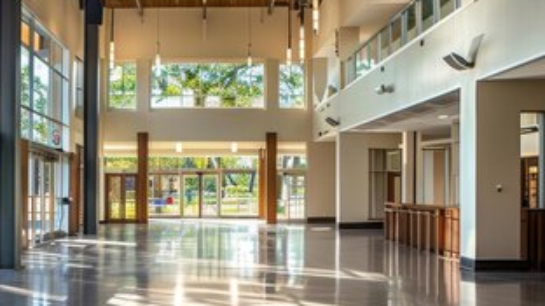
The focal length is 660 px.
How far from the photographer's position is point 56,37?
693 inches

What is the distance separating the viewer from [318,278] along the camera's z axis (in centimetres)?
1016

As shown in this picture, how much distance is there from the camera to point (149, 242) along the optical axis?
16.4 meters

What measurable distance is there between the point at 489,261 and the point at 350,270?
225 cm

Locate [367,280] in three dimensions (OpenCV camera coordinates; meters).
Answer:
(1.38, 1.90, 10.10)

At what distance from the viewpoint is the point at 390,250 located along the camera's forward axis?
15.1 meters

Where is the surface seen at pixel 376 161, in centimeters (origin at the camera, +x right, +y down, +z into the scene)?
(335, 31, 2271)

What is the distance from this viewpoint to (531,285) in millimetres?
9917

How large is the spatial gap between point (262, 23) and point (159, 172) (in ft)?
26.7

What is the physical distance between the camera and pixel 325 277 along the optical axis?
10378 millimetres

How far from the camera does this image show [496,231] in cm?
1150

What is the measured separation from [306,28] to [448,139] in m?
7.91

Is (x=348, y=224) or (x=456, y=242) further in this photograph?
(x=348, y=224)

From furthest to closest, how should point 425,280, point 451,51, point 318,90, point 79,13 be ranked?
point 318,90, point 79,13, point 451,51, point 425,280

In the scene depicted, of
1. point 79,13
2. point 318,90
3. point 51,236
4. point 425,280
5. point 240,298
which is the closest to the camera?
point 240,298

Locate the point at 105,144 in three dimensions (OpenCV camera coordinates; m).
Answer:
(-6.55, -0.35, 25.45)

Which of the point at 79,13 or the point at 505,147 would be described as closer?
the point at 505,147

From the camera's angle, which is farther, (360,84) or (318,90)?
(318,90)

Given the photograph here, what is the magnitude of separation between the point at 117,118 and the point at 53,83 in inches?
284

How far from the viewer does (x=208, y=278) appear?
985 cm

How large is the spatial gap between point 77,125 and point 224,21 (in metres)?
7.59

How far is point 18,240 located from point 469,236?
7573 millimetres

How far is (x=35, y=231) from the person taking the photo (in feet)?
51.4
